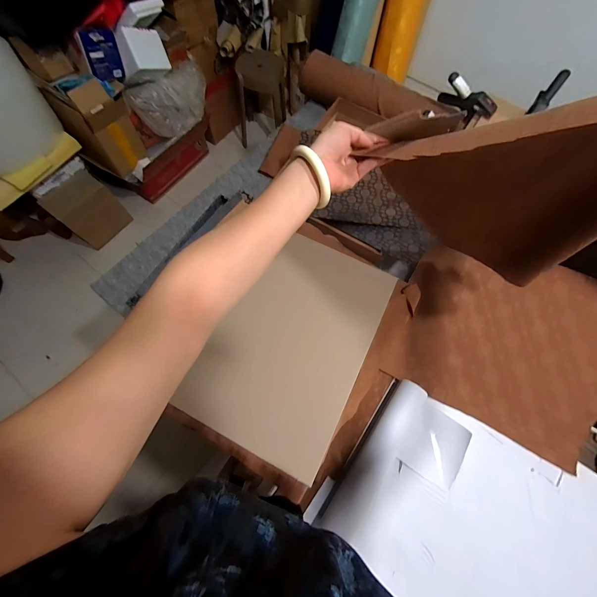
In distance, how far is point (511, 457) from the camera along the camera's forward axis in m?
0.667

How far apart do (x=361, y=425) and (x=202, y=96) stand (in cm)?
185.1

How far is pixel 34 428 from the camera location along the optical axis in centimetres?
16.4

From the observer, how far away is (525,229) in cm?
46.0

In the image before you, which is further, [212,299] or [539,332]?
[539,332]

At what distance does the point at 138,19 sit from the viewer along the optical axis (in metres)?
1.213

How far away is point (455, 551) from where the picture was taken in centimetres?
60.6

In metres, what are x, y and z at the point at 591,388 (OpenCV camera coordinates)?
(0.695, 0.213, 0.666)

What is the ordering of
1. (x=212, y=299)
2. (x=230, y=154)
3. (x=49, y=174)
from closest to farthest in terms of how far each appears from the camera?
(x=212, y=299), (x=49, y=174), (x=230, y=154)

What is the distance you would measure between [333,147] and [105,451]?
0.370 metres

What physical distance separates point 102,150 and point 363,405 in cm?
165.0

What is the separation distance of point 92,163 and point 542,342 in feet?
6.468

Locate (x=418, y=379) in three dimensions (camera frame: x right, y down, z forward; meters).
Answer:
(0.306, 0.207, 0.720)

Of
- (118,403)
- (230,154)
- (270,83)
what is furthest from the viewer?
(230,154)

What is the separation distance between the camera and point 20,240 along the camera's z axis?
1745 millimetres

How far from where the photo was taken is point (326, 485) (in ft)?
2.042

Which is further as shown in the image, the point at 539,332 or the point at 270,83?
the point at 270,83

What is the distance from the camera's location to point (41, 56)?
113.5 cm

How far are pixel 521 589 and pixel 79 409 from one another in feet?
2.974

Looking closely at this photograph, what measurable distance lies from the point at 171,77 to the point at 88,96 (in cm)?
42.8

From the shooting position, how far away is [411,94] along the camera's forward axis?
3.017 feet

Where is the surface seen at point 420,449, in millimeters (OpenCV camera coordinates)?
(278, 345, 645)

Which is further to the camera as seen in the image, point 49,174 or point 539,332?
point 49,174
